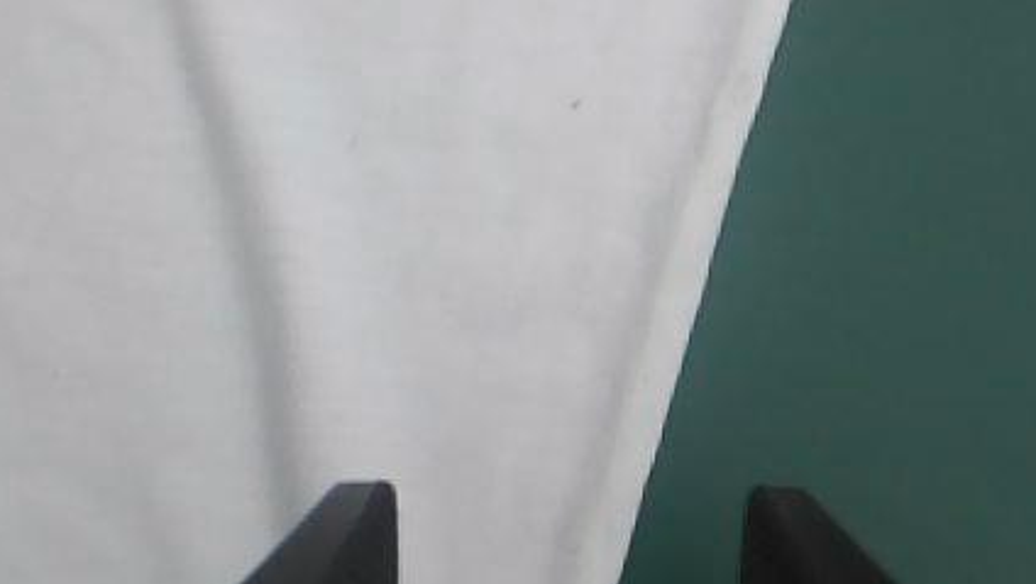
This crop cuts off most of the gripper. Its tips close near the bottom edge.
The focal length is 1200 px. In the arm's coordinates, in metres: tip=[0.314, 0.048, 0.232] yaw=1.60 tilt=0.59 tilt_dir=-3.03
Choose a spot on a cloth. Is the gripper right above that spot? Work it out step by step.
Cloth: at (267, 96)
Going straight down, the gripper lands at: (591, 550)
Gap right in the picture ≈ -0.078 m
Gap up in the picture ≈ 0.104 m
Picture right, in the arm's axes = (cos(yaw), sin(yaw)) = (cos(1.60), sin(1.60)) = (-0.029, 1.000)
Picture up, in the arm's axes = (-sin(yaw), cos(yaw)) = (-1.000, -0.029)
Move = gap right × picture right + gap up × picture up = -0.078 × (-0.029, 1.000) + 0.104 × (-1.000, -0.029) = (-0.102, -0.081) m
Goal = tip + move = (0.314, 0.048) + (-0.102, -0.081) = (0.212, -0.033) m
Distance to move = √((-0.102)² + (-0.081)²) = 0.130 m
Lined up (within 0.02 m)? 0.130 ≥ 0.02, so no
